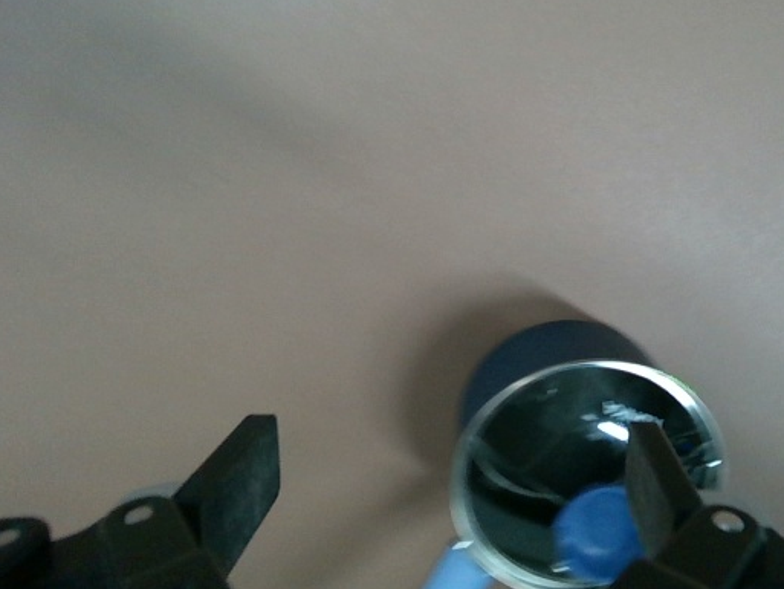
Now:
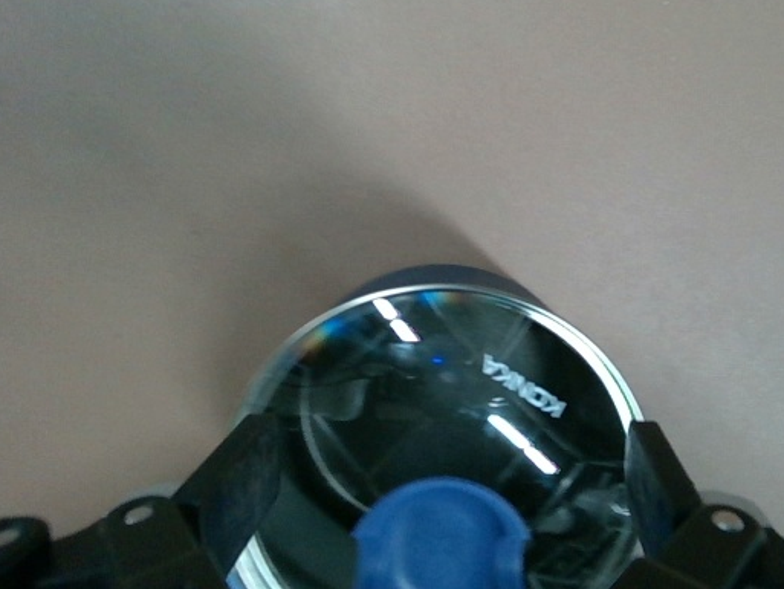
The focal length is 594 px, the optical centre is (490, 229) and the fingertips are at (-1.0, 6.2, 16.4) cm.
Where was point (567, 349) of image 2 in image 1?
[654, 387]
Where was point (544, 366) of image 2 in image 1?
[643, 399]
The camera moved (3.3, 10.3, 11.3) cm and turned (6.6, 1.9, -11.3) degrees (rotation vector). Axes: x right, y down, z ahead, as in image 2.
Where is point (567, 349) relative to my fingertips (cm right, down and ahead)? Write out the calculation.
Match in image 1: (654, 387)
Lens distortion: small
With the camera's turn undone = (654, 387) rotated by (-6.6, -1.9, 11.3) degrees = (597, 490)
Parallax in y = 490 - 349 = 141 px
Pixels from centre = 490 - 229 = 261 px
Depth = (focal length * move down - pixels from centre * move ahead) / parallax = (594 * 10.3 - 261 * 11.3) / 141 = (6118.2 - 2949.3) / 141 = 3168.9 / 141 = 22.5 cm
Right of the camera = (x - centre x) * depth / focal length = (567 - 490) * 22.5 / 594 = 2.9 cm
Down from the camera = (y - centre y) * depth / focal length = (349 - 229) * 22.5 / 594 = 4.5 cm
From the fingertips = (right, down, depth) - fingertips = (2.9, 4.5, 22.5) - (-1.0, 6.2, 16.4) = (3.9, -1.7, 6.1) cm
Between the fingers? no
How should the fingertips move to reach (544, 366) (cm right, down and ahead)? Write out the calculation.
Match in image 1: (643, 399)
Lens distortion: small
With the camera's turn undone = (643, 399) rotated by (-6.6, -1.9, 11.3) degrees = (584, 500)
Parallax in y = 500 - 366 = 134 px
Pixels from centre = 500 - 229 = 271 px
Depth = (focal length * move down - pixels from centre * move ahead) / parallax = (594 * 10.3 - 271 * 11.3) / 134 = (6118.2 - 3062.3) / 134 = 3055.9 / 134 = 22.8 cm
Right of the camera = (x - centre x) * depth / focal length = (544 - 490) * 22.8 / 594 = 2.1 cm
Down from the camera = (y - centre y) * depth / focal length = (366 - 229) * 22.8 / 594 = 5.3 cm
From the fingertips = (right, down, depth) - fingertips = (2.1, 5.3, 22.8) - (-1.0, 6.2, 16.4) = (3.1, -0.9, 6.4) cm
Between the fingers? no
